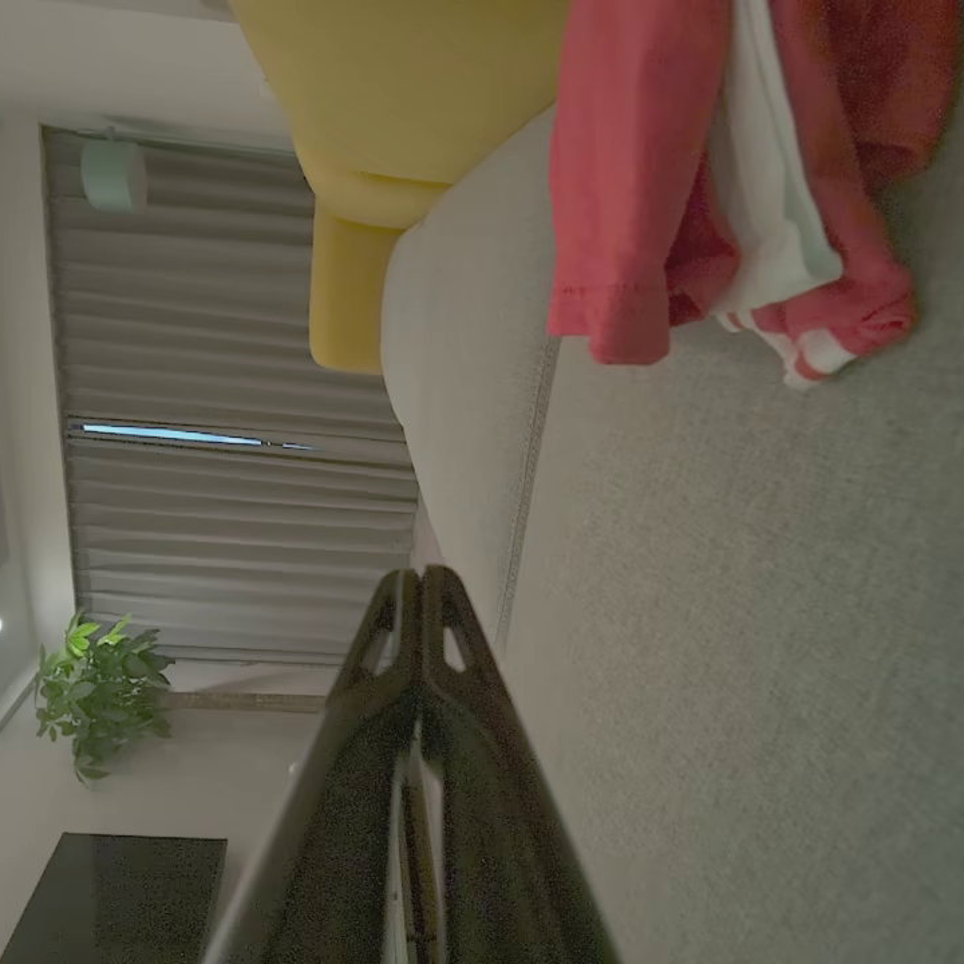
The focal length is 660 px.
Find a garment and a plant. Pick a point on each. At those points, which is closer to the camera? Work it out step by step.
Garment: at (731, 174), depth ≈ 15.5 cm
Plant: at (95, 688), depth ≈ 326.7 cm
Compare the depths: 15.5 < 326.7
Closer to the camera: garment
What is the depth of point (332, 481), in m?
3.918
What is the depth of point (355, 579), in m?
4.158
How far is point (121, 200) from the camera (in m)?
2.839
